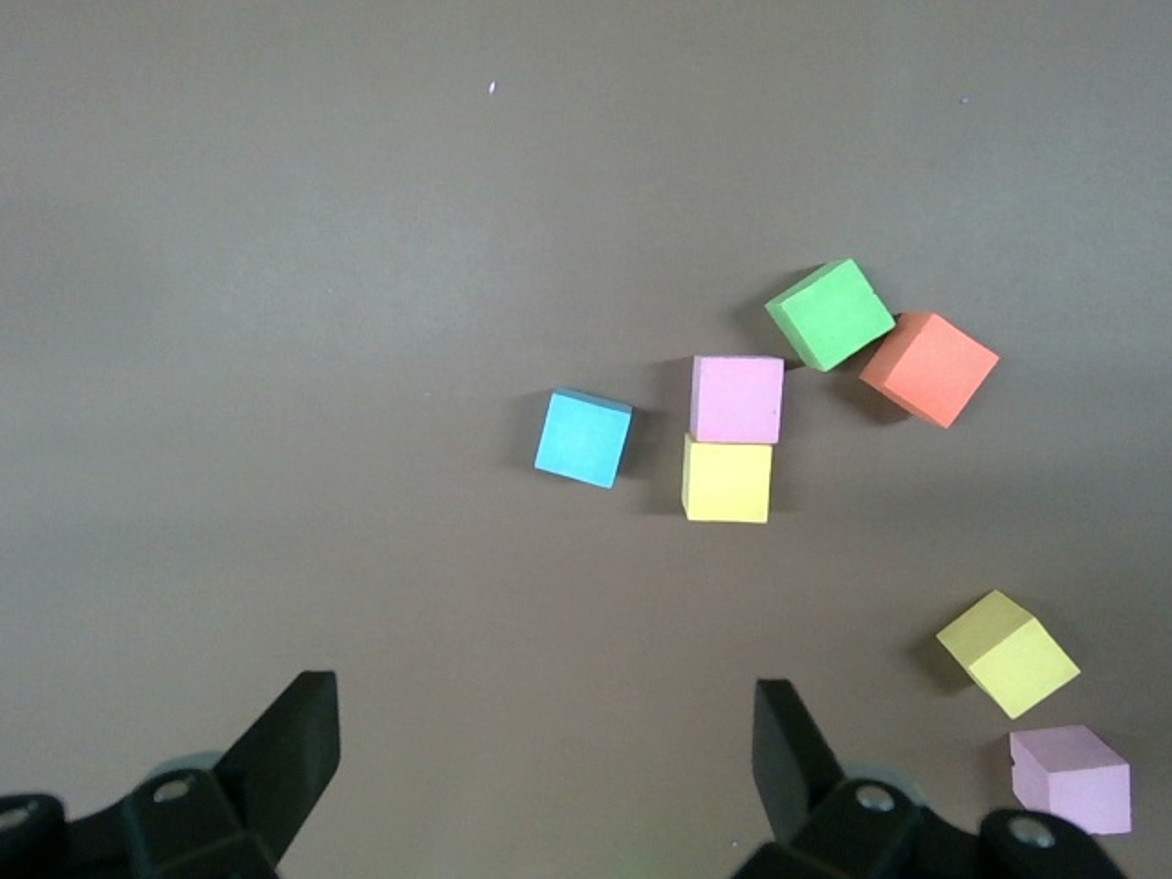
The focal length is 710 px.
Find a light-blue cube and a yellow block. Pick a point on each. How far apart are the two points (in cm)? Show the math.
Light-blue cube: at (583, 434), depth ≈ 53.4 cm
Yellow block: at (726, 477), depth ≈ 52.8 cm
Offset across the image ≈ 11.1 cm
Depth offset = 53.4 − 52.8 = 0.6 cm
Distance = √(offset across the image² + depth offset²) = √(11.1² + 0.6²) = 11.1 cm
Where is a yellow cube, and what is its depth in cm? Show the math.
Pixel: (995, 640)
Edges: (977, 681), (1040, 625)
Apparent size = √((1040 − 977)² + (681 − 625)²) = 84 px
True size ≈ 6.4 cm
Depth = focal length × true size ÷ apparent size = 710 × 6.4 ÷ 84 = 54.1 cm
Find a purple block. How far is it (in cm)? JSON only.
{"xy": [1068, 777], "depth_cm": 55.7}
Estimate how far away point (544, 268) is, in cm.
57.0
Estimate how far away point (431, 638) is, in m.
0.628
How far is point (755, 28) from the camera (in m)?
0.532
